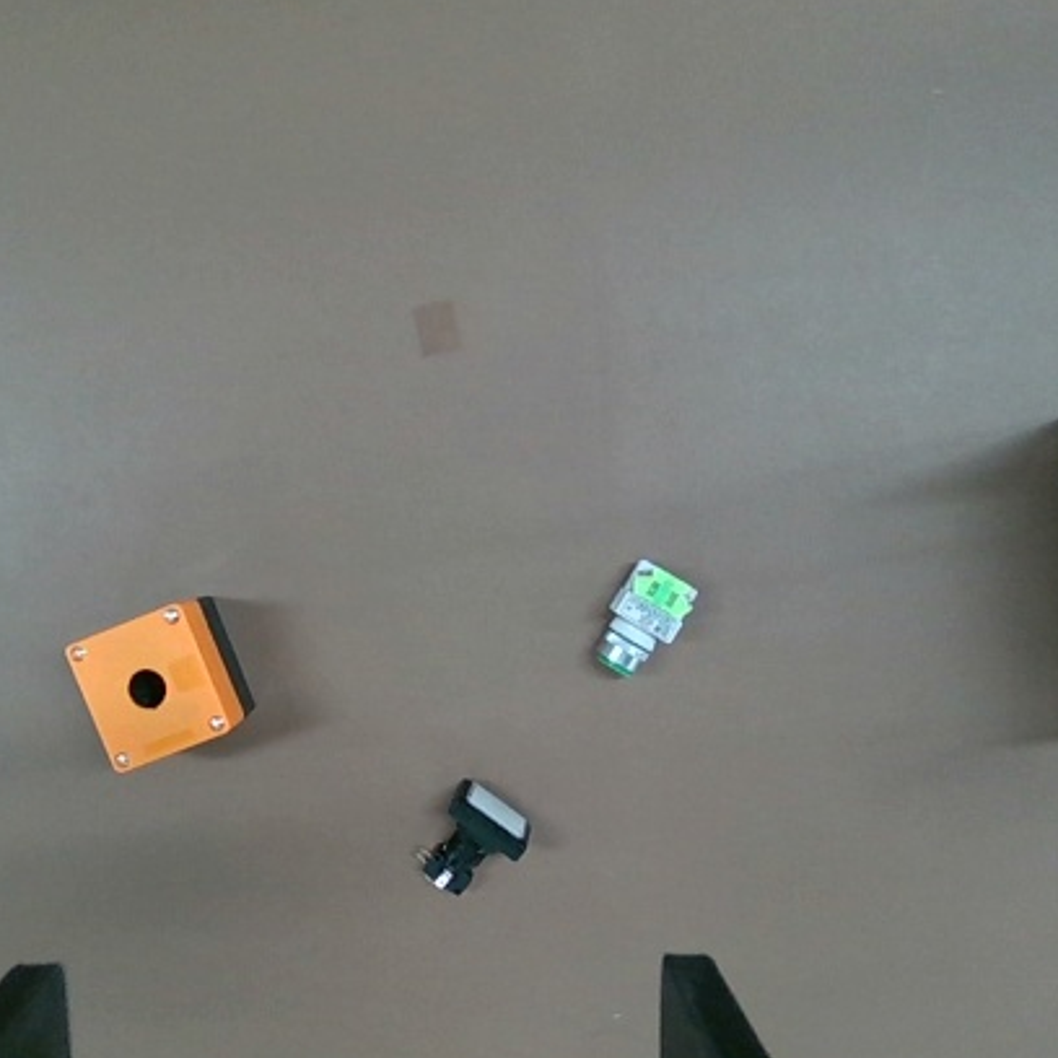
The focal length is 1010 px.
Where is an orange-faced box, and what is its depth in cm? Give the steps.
Position in the image: (162, 683)
Edge pixels: (135, 617), (187, 748)
Size in the image = √((187 - 135)² + (748 - 617)²) = 141 px
True size ≈ 7.7 cm
Depth = focal length × true size / size in the image = 1010 × 7.7 / 141 = 55.2 cm
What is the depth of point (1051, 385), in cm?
57.3
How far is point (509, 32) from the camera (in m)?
0.569
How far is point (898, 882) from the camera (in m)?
0.604
